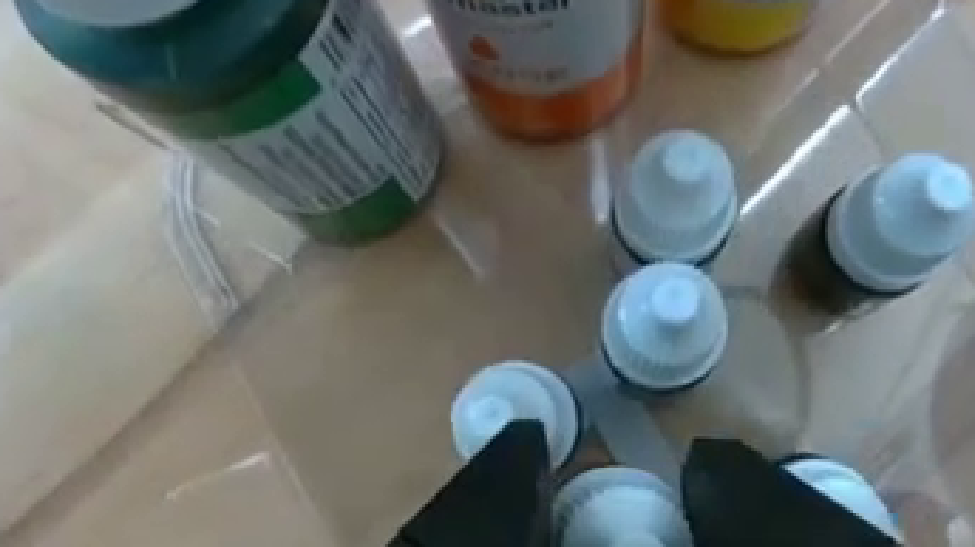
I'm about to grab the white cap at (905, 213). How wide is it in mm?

22 mm

